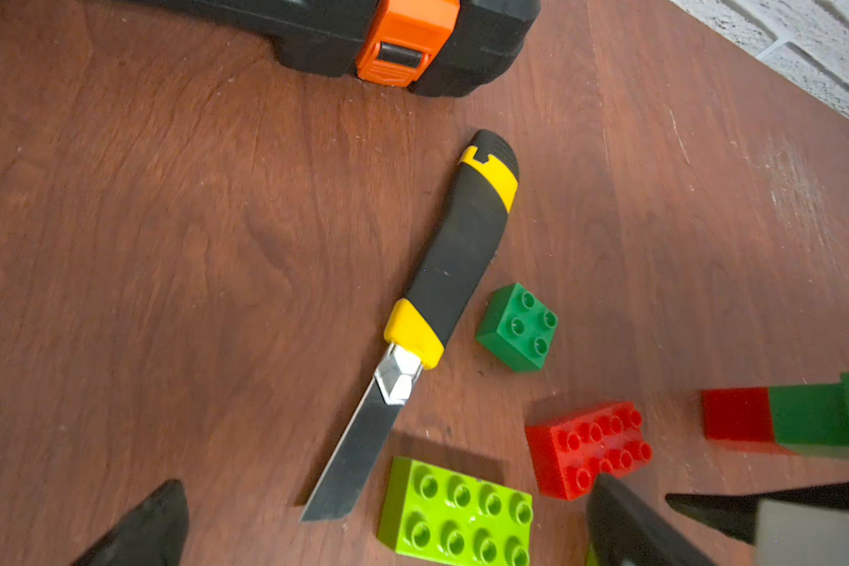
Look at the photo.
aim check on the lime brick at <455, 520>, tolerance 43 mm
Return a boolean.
false
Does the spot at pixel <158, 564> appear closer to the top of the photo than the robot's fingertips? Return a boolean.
false
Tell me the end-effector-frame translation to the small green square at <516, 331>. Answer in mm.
right by 63 mm / down by 37 mm / forward by 108 mm
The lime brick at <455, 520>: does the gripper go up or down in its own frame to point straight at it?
down
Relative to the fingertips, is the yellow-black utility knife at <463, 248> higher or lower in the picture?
higher
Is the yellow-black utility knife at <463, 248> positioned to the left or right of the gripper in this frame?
right
